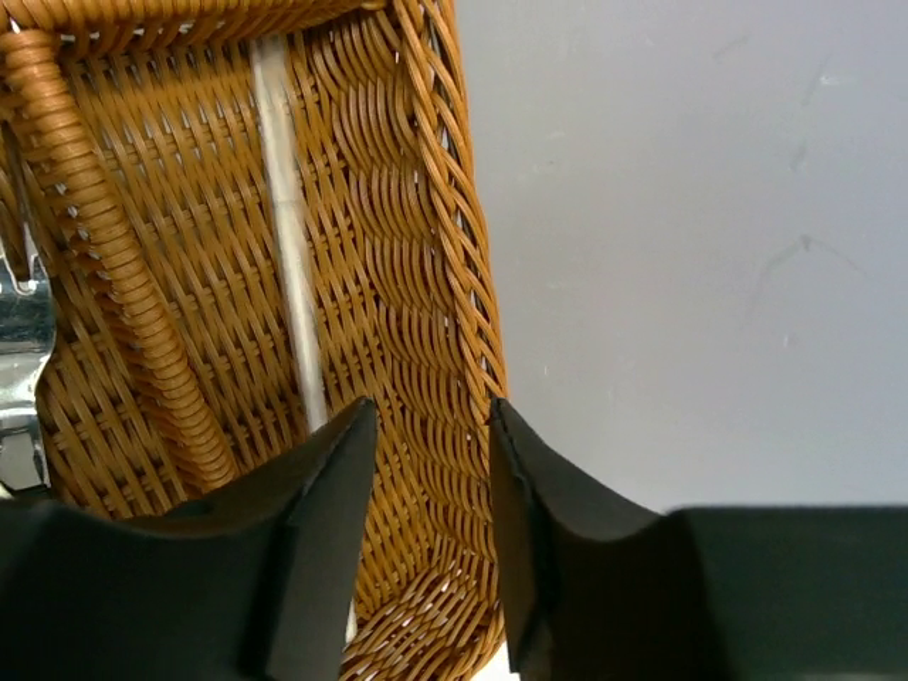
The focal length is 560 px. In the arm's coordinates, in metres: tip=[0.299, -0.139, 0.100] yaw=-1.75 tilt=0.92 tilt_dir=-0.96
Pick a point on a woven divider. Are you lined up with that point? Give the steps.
Woven divider: pixel (168, 386)
Spot straight below the gripper: (287, 345)
Offset right in the image ≈ -0.055 m
Offset up in the image ≈ 0.011 m, ignoring height (the point only appears below the landing spot because of the viewpoint)
Image right, in the arm's axes = (cos(yaw), sin(yaw)) = (cos(-1.75), sin(-1.75)) = (-0.178, -0.984)
Image up, in the arm's axes = (-sin(yaw), cos(yaw)) = (0.984, -0.178)
Move = offset right * image right + offset up * image up = -0.055 * (-0.178, -0.984) + 0.011 * (0.984, -0.178) = (0.021, 0.052) m
Goal = tip + move = (0.299, -0.139) + (0.021, 0.052) = (0.320, -0.087) m
Length of the move = sqrt(0.021^2 + 0.052^2) = 0.056 m
Lined up (within 0.02 m)? 0.056 >= 0.02, so no
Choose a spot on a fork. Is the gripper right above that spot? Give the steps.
Fork: pixel (26, 298)
Spot straight below the gripper: (287, 345)
Offset right in the image ≈ -0.077 m
Offset up in the image ≈ 0.031 m
Image right, in the arm's axes = (cos(yaw), sin(yaw)) = (cos(-1.75), sin(-1.75)) = (-0.178, -0.984)
Image up, in the arm's axes = (-sin(yaw), cos(yaw)) = (0.984, -0.178)
Move = offset right * image right + offset up * image up = -0.077 * (-0.178, -0.984) + 0.031 * (0.984, -0.178) = (0.044, 0.070) m
Goal = tip + move = (0.299, -0.139) + (0.044, 0.070) = (0.343, -0.069) m
Length of the move = sqrt(0.044^2 + 0.070^2) = 0.083 m
Lined up (within 0.02 m)? 0.083 >= 0.02, so no
